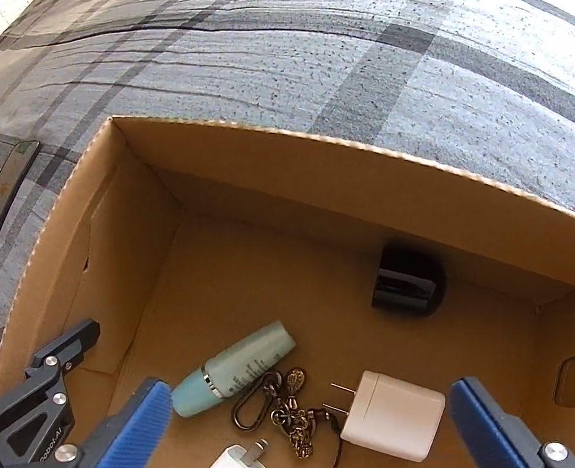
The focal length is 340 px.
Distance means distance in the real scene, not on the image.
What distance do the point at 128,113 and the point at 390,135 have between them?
0.942 ft

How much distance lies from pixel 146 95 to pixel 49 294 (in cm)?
28.5

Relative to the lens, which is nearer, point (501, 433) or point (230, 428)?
point (501, 433)

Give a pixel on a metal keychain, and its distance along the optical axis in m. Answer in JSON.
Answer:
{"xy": [289, 409], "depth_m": 0.187}

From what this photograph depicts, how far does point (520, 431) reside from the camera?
0.063 meters

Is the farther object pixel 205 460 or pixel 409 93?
pixel 409 93

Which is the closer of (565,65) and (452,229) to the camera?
(452,229)

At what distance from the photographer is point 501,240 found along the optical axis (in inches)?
5.27

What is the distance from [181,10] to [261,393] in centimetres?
56.6

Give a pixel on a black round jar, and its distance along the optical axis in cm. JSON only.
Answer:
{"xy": [406, 284], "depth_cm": 17.9}

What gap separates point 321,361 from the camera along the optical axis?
199 mm

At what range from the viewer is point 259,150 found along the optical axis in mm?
155

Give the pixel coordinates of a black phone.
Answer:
[6, 190]

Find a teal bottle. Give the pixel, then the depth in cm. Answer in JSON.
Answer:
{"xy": [231, 377], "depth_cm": 18.3}

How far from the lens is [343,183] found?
150 mm

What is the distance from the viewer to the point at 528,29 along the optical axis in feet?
1.086

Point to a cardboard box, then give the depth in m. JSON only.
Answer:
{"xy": [61, 208], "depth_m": 0.156}

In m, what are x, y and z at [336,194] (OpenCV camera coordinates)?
(0.023, -0.019, 0.158)

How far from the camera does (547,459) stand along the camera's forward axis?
0.162 ft

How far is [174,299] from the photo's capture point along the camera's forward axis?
0.236 meters

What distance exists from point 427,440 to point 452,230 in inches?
4.39

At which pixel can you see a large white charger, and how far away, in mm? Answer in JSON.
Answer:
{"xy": [391, 415], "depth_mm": 155}

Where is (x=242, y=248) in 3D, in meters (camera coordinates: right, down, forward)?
(-0.033, 0.010, 0.242)
